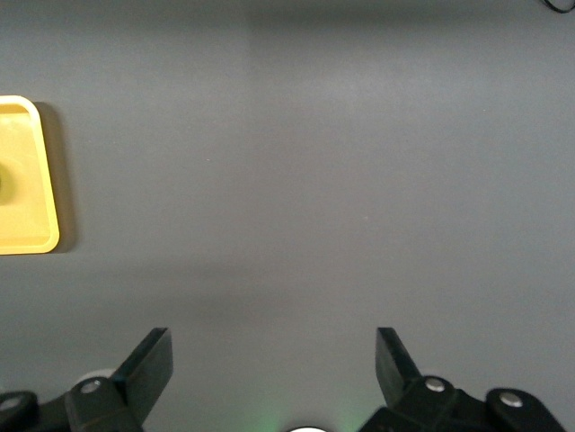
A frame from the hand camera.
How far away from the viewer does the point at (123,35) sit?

About 56.9 centimetres.

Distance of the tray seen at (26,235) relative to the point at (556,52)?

About 96.7 centimetres.

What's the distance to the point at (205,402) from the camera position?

About 69.3 centimetres.

